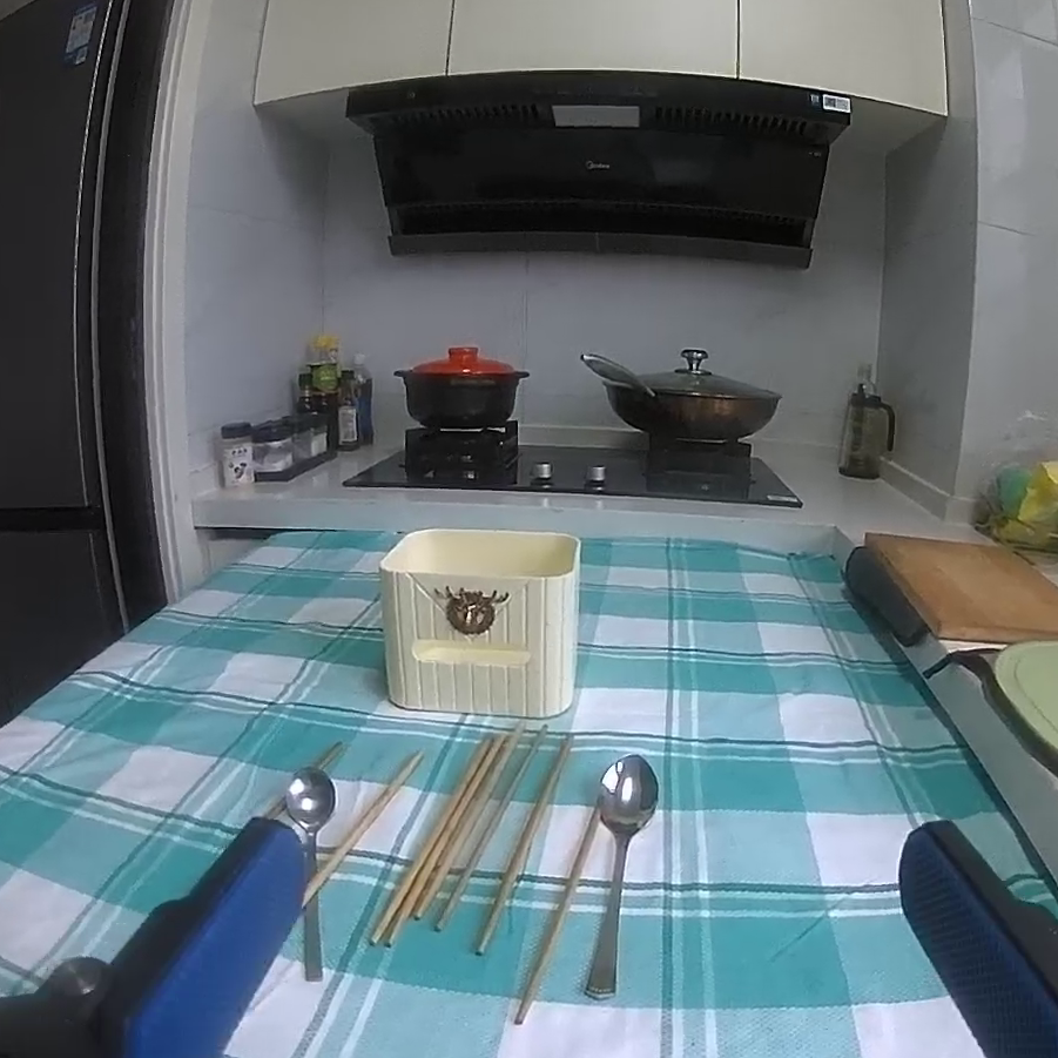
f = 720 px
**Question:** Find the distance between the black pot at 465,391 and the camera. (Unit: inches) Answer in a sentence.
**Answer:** Relative to the camera, the black pot at 465,391 sits at a depth of 48 in.

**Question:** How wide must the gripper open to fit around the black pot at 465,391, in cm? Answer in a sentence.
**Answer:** The real-world width of the black pot at 465,391 is close to 20 cm.

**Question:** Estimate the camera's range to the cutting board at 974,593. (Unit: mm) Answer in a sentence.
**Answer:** The cutting board at 974,593 lies at roughly 695 mm from the camera.

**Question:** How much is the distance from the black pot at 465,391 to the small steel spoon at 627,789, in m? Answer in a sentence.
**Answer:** The Euclidean distance from the black pot at 465,391 to the small steel spoon at 627,789 measures 0.92 m.

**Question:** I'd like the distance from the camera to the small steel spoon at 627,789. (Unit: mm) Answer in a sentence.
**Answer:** The depth of the small steel spoon at 627,789 is 475 mm.

